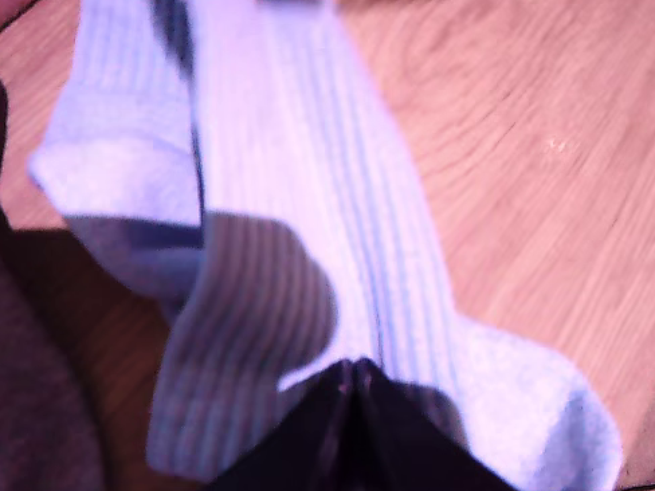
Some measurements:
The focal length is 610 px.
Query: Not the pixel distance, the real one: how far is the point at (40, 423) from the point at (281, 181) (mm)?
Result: 73 millimetres.
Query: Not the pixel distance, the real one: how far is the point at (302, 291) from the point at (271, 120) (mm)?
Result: 45 millimetres.
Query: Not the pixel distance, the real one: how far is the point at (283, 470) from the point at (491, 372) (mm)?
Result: 71 millimetres.
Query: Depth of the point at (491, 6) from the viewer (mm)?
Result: 192 millimetres.
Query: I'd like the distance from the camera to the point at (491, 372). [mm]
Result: 141 millimetres.
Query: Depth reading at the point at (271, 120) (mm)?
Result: 153 millimetres.
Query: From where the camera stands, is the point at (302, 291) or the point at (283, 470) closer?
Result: The point at (283, 470).
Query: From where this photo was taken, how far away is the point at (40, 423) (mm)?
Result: 122 millimetres.
